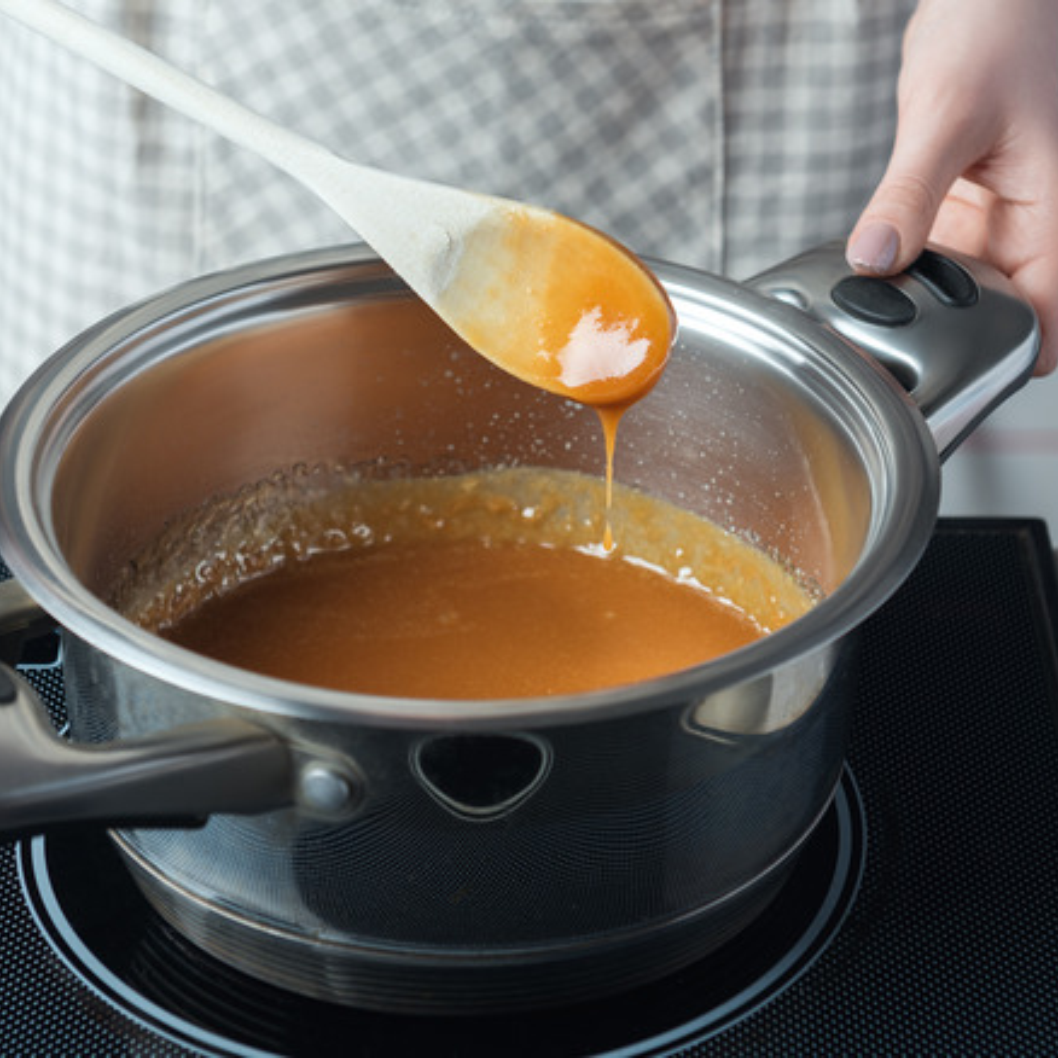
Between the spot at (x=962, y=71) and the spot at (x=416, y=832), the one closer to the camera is the spot at (x=416, y=832).
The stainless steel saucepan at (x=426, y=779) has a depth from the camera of 60.7 cm.
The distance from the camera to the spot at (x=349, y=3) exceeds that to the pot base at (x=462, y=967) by 30.6 cm.
